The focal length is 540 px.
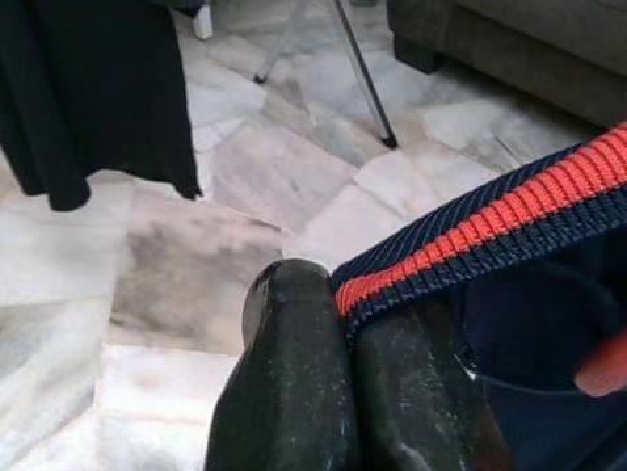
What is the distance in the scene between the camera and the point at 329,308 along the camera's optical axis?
0.226 feet

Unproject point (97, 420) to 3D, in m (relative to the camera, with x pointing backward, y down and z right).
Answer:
(-0.799, 0.288, -0.337)

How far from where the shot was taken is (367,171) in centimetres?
116.6

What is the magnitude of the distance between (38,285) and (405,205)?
0.735m

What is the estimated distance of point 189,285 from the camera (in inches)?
37.96

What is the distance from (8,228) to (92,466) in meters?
0.551

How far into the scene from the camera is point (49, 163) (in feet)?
2.617

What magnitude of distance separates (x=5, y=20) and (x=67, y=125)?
6.82 inches

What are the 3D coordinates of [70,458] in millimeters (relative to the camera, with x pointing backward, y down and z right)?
(-761, 333, -364)

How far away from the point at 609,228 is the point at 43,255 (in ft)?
3.612

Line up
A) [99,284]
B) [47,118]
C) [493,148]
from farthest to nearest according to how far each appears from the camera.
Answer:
[493,148] → [99,284] → [47,118]

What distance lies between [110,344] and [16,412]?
0.569ft

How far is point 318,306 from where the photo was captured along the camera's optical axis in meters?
0.068

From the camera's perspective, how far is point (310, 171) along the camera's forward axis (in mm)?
1166

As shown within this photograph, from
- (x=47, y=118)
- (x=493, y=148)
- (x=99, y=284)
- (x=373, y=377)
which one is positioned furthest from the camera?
(x=493, y=148)

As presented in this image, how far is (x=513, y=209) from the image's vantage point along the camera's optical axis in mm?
68

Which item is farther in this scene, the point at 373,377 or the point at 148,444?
the point at 148,444

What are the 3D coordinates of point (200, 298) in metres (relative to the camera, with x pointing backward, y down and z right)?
(-0.945, 0.114, -0.207)

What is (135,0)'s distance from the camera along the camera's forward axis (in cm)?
64.1

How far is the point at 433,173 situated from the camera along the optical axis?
116.1cm

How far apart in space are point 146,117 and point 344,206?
461mm

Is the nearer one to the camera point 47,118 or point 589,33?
point 47,118
